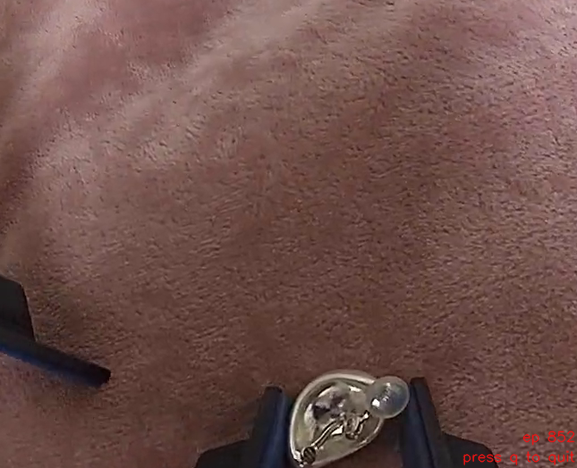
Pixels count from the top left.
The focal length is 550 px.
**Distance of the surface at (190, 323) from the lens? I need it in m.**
0.121 meters from the camera.

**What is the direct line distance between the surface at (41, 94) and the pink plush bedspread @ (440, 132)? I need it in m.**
Somewhere around 0.120 meters.

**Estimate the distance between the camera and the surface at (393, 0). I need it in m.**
0.160 meters.

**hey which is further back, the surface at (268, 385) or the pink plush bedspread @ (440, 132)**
That would be the pink plush bedspread @ (440, 132).

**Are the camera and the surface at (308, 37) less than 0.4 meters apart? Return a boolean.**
True

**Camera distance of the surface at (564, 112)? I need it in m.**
It's roughly 0.135 meters from the lens.

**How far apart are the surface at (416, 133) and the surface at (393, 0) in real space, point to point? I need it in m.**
Estimated: 0.054 meters.

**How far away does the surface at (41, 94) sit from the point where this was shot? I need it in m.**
Its depth is about 0.157 meters.

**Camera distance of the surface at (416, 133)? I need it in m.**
Roughly 0.137 meters.

